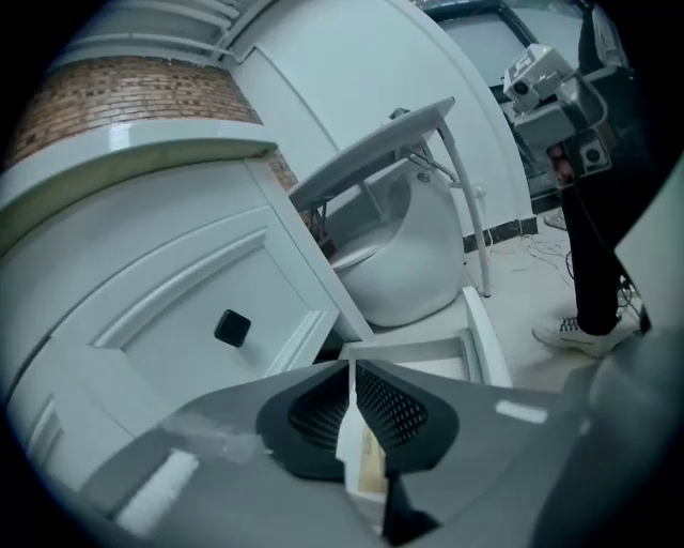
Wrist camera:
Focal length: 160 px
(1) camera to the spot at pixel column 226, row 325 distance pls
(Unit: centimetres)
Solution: The spot at pixel column 226, row 325 sits about 12.5 centimetres away.
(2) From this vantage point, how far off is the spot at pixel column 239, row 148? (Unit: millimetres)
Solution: Depth: 177 millimetres.
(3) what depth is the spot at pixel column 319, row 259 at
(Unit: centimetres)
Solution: Its depth is about 28.2 centimetres.
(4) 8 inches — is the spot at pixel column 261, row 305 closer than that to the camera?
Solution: Yes
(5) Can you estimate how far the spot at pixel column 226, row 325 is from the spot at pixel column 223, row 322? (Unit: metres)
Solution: Looks like 0.004 metres.
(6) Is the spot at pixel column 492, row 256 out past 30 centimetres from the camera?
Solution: Yes
